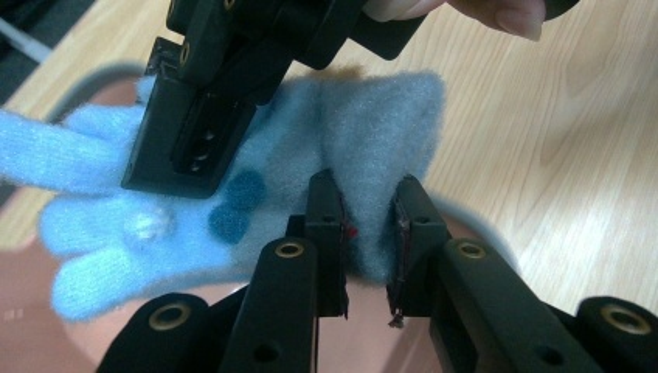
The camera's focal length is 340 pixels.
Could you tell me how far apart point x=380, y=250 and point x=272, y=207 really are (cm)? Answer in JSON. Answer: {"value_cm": 3.4}
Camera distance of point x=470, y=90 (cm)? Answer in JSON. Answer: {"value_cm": 25.3}
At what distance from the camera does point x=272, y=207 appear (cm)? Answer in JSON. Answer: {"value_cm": 9.8}
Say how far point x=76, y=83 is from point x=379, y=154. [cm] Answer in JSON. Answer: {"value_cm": 37.3}
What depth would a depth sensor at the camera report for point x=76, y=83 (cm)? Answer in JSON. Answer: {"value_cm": 33.5}
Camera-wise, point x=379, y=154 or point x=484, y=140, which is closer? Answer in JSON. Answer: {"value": "point x=379, y=154"}
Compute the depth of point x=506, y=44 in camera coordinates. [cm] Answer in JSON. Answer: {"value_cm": 26.0}
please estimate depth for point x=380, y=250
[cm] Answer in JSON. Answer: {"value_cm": 8.7}
